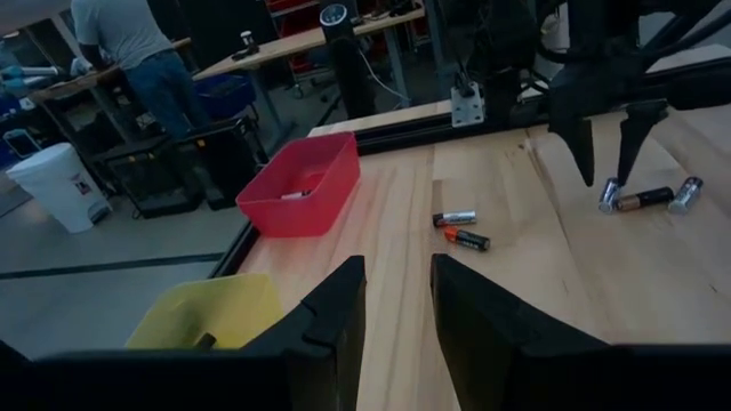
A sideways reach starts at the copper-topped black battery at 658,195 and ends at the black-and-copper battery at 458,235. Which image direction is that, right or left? left
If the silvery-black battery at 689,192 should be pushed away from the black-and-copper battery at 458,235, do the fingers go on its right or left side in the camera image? left
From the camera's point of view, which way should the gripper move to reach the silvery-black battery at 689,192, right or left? right
